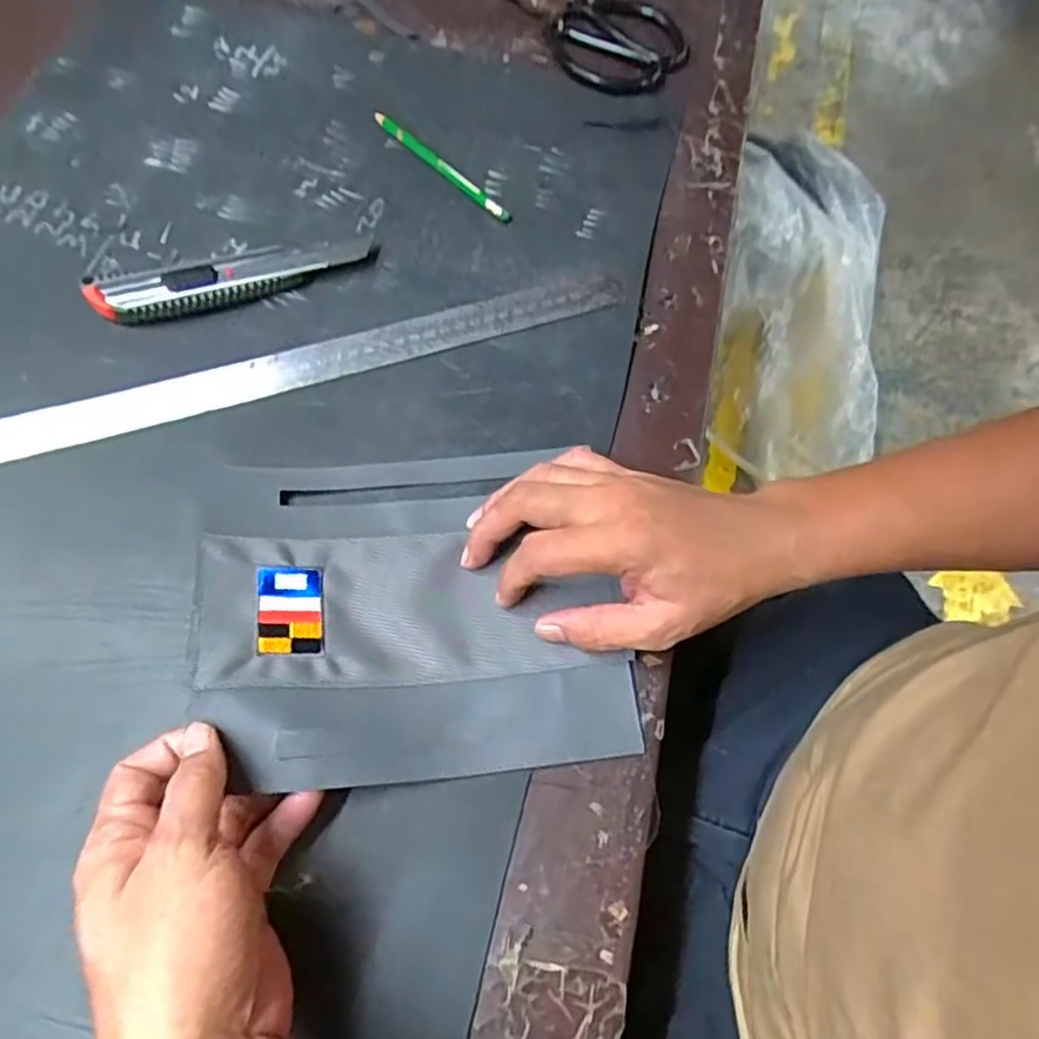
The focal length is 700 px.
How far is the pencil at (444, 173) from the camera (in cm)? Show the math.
Edge pixels: (374, 114), (511, 221)
Physical size across the view ≈ 12.4 cm
Size in the image = √((511 − 374)² + (221 − 114)²) = 174 px
Depth = focal length × physical size / size in the image = 700 × 12.4 / 174 = 49.9 cm
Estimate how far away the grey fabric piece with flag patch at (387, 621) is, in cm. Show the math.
Edge pixels: (191, 659), (632, 659)
Physical size across the view ≈ 23.0 cm
Size in the image = 632 − 191 = 441 px
Depth = focal length × physical size / size in the image = 700 × 23.0 / 441 = 36.5 cm
